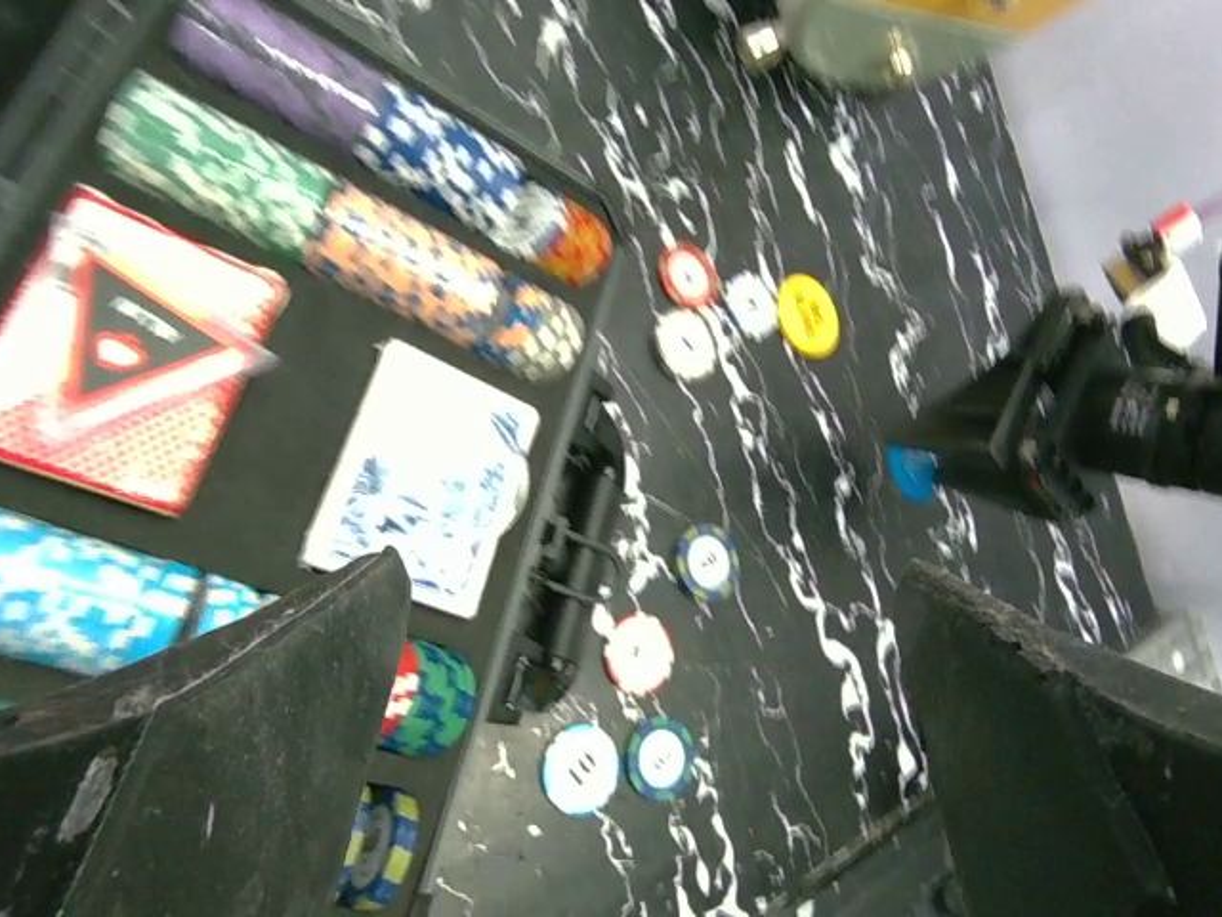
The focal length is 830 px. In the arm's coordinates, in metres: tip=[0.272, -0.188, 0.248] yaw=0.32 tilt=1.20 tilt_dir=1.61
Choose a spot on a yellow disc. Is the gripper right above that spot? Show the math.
Yellow disc: pixel (810, 323)
Where the gripper would land: (320, 618)
Offset right in the picture ≈ 0.279 m
Offset up in the picture ≈ 0.192 m
Picture right, in the arm's axes = (cos(yaw), sin(yaw)) = (cos(0.32), sin(0.32)) = (0.949, 0.315)
Picture up, in the arm's axes = (-sin(yaw), cos(yaw)) = (-0.315, 0.949)
Move = offset right * picture right + offset up * picture up = 0.279 * (0.949, 0.315) + 0.192 * (-0.315, 0.949) = (0.204, 0.270) m
New position = tip + move = (0.272, -0.188) + (0.204, 0.270) = (0.476, 0.082) m
Length of the move = sqrt(0.204^2 + 0.270^2) = 0.338 m
Lined up (within 0.02 m)? 0.338 >= 0.02, so no
